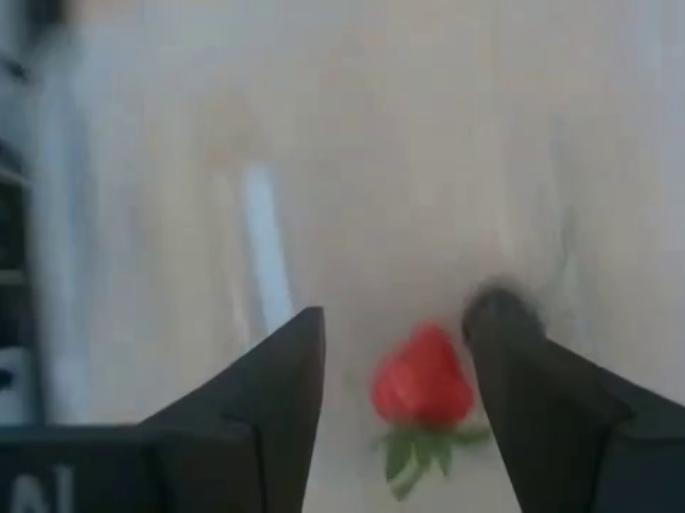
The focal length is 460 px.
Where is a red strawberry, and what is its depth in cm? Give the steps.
Pixel: (423, 396)
Edge pixels: (373, 401), (460, 365)
Apparent size = sqrt((460 - 373)^2 + (401 - 365)^2) = 94 px
True size ≈ 3.0 cm
Distance from the camera = focal length * true size / apparent size = 460 * 3.0 / 94 = 14.7 cm
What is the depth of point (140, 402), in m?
0.197
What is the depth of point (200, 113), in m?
0.198
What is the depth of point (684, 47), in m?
0.155
